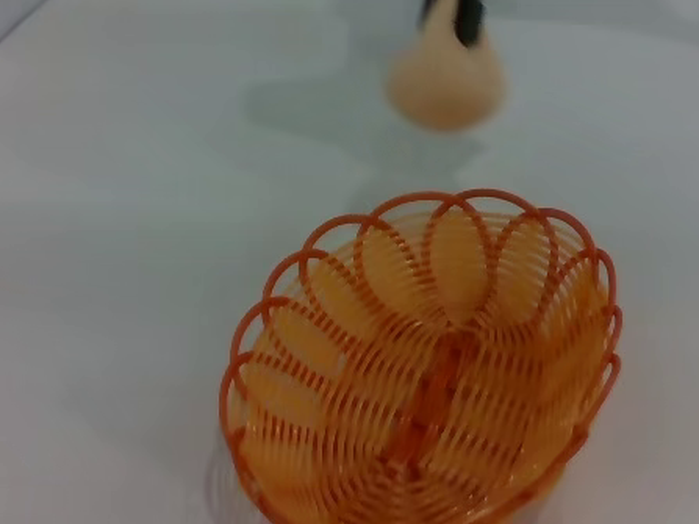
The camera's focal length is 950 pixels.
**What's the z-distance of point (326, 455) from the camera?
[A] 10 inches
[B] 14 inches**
B

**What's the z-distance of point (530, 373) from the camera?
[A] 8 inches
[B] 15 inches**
B

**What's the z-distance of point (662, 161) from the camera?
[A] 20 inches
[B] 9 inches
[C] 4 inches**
A

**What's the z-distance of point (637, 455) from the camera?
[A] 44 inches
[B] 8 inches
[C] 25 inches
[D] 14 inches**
D

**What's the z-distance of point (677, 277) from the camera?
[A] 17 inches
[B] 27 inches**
A

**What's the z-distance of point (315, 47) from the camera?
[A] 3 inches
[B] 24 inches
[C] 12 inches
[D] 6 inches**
B

